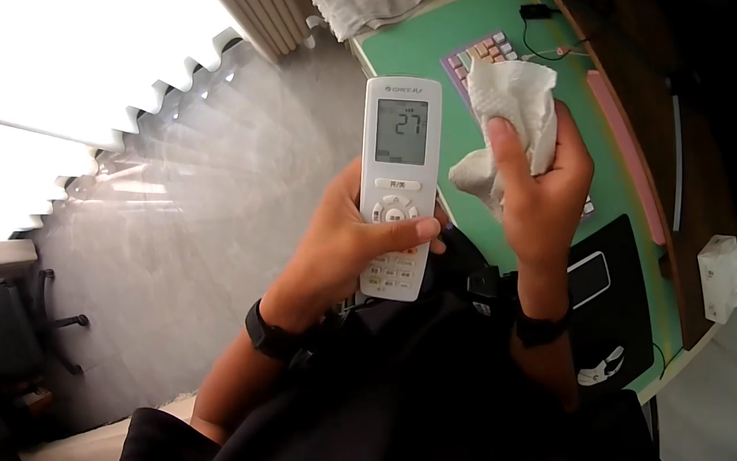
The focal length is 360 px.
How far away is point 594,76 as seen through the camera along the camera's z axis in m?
0.60

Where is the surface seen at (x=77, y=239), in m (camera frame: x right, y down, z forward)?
(-1.634, 0.077, 1.508)

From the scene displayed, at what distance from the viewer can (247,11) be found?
92.8 cm

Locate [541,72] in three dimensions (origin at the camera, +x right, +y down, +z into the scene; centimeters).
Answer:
(11.0, -9.6, 18.8)

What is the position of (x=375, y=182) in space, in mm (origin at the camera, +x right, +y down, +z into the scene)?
(5, -33, 244)

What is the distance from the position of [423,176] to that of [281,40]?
4.054ft

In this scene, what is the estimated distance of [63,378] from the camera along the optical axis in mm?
1400

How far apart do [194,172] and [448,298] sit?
57.23 inches

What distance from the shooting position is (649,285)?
2.016ft

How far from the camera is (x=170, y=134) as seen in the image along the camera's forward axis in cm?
148.8

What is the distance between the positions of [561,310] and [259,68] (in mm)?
1647

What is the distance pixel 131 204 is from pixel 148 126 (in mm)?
412

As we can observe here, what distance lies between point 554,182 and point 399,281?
13.0cm

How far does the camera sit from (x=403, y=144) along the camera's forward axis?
9.47 inches

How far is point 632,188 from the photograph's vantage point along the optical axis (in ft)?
1.99

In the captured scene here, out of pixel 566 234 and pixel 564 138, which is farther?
pixel 566 234

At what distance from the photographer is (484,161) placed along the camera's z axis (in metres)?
0.25

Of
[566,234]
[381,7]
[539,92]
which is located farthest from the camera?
[381,7]

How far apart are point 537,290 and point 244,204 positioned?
1.42 metres

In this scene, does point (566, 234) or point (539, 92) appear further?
point (566, 234)

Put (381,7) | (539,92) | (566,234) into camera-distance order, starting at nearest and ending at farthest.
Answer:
(539,92), (566,234), (381,7)

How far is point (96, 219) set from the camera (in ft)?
4.96

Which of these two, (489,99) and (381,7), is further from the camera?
(381,7)
